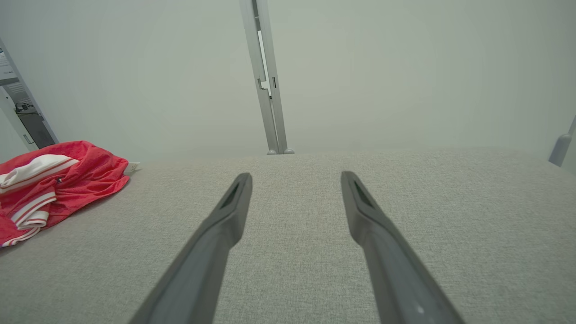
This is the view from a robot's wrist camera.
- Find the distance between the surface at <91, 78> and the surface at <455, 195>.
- It comes to 1.171 m.
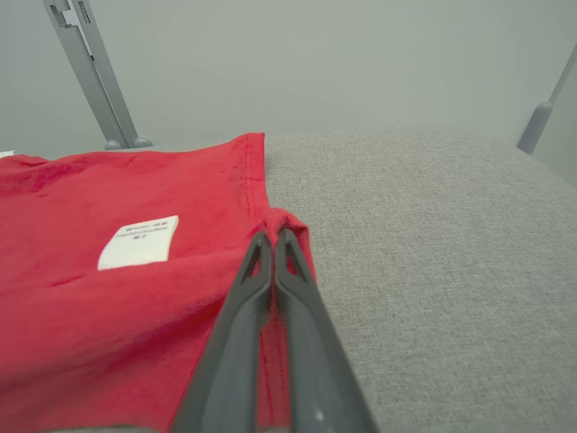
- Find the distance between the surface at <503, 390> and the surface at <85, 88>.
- It comes to 0.740 m.
